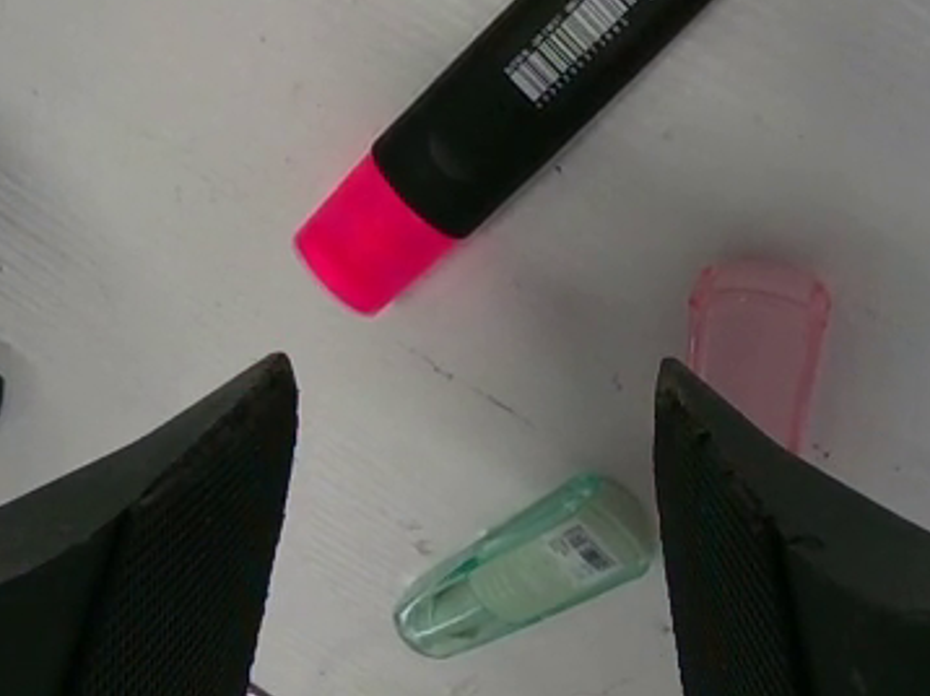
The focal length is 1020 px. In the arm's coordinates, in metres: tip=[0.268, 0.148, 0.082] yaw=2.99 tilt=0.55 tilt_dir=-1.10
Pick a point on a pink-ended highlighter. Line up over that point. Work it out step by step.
Pink-ended highlighter: at (502, 107)
Going straight down, the gripper lands at: (602, 202)
Gap right in the picture ≈ -0.017 m
Gap up in the picture ≈ 0.023 m
Picture right, in the arm's axes = (cos(yaw), sin(yaw)) = (cos(2.99), sin(2.99)) = (-0.989, 0.151)
Picture up, in the arm's axes = (-sin(yaw), cos(yaw)) = (-0.151, -0.989)
Move = gap right × picture right + gap up × picture up = -0.017 × (-0.989, 0.151) + 0.023 × (-0.151, -0.989) = (0.013, -0.025) m
New position = tip + move = (0.268, 0.148) + (0.013, -0.025) = (0.281, 0.123) m
Length of the move = √(0.013² + (-0.025)²) = 0.028 m
Lined up to begin with (within 0.02 m)? 0.028 ≥ 0.02, so no
